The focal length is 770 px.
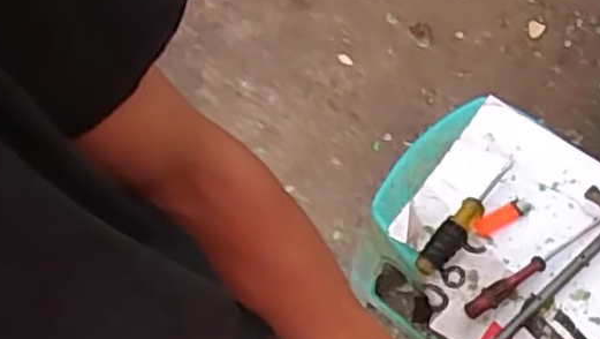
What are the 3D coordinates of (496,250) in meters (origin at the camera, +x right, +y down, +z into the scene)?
(0.230, 0.095, 0.882)

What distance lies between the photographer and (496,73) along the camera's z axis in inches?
58.27

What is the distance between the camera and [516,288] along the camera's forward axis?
851 millimetres

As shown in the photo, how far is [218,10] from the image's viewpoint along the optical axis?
163.3 cm

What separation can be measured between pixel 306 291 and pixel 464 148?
50.6 centimetres

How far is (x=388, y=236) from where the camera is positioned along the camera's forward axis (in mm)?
919

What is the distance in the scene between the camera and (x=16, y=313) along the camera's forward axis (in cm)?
29.4

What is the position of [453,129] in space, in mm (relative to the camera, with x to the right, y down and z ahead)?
(191, -50, 953)

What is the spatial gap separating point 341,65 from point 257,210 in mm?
1128

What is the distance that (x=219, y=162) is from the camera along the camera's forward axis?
43.9 cm

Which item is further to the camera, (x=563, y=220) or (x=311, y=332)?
(x=563, y=220)

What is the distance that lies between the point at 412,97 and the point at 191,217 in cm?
108.4

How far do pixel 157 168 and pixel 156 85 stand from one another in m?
0.044

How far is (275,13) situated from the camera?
161.6 cm

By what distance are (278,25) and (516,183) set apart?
813 mm

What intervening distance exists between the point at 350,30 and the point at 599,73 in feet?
1.641

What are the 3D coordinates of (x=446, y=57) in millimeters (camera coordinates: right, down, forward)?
(288, -222, 1514)

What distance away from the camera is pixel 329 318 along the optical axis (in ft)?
1.605

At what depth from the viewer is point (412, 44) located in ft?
5.036
